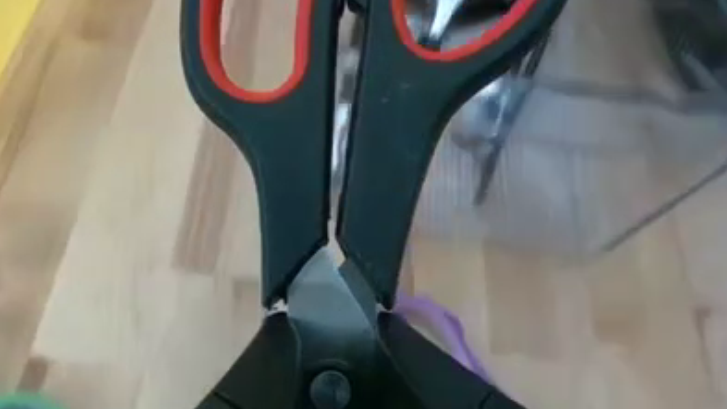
Which is closer: the spot at pixel (84, 111), the pivot near (328, 391)? Reply in plain English.
In the depth comparison of the spot at pixel (84, 111) and the pivot near (328, 391), the closer one is the pivot near (328, 391).
From this vantage point, how far off is the spot at pixel (296, 239)? No need to be exact. Reply in plain English.
The image puts the spot at pixel (296, 239) at a depth of 10cm.
The spot at pixel (600, 52) and the spot at pixel (261, 130): which of them is farther from the lens? Reply in plain English.
As for the spot at pixel (600, 52) and the spot at pixel (261, 130), the farther away is the spot at pixel (600, 52).
The spot at pixel (592, 91) closer than the spot at pixel (97, 226)? Answer yes or no.
no
how far is it the spot at pixel (592, 91) to the pivot near (328, 391)
No need to be exact. Reply in plain English.
A string stretched from the spot at pixel (592, 91) to the pivot near (328, 391) would measure 29cm.
